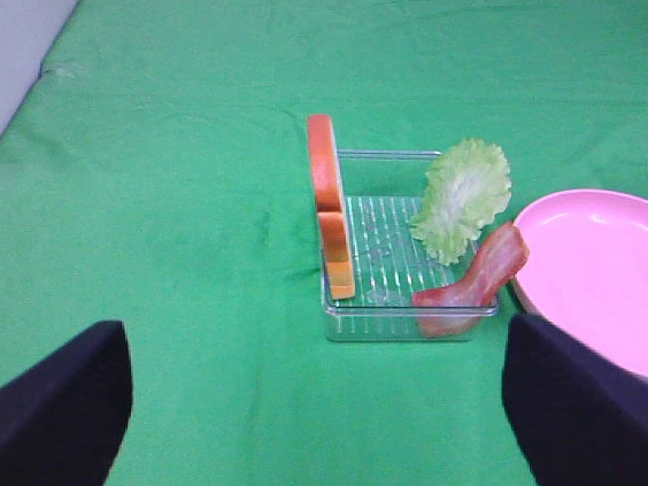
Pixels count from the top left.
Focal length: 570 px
1. does pixel [267, 322] sit closer to the lens than pixel [576, 33] does
[A] Yes
[B] No
A
2. Which one's further back, pixel [253, 110] or pixel [614, 395]?
[A] pixel [253, 110]
[B] pixel [614, 395]
A
3. From the camera, how far is pixel [638, 16]?
[A] 93 cm
[B] 183 cm
[C] 362 cm
A
4. Pixel [486, 193] is how far from the camera?
[A] 72 cm
[B] 47 cm
B
5. Tell me the distance between pixel [638, 16] and pixel [253, 110].
[A] 97 cm
[B] 49 cm
[C] 69 cm
[D] 136 cm
C
6. What's the depth to pixel [298, 1]?
[A] 21 cm
[B] 87 cm
[C] 10 cm
[D] 42 cm
B
7. Pixel [298, 1] from pixel [614, 395], distance?
[A] 200 cm
[B] 302 cm
[C] 133 cm
[D] 88 cm
D
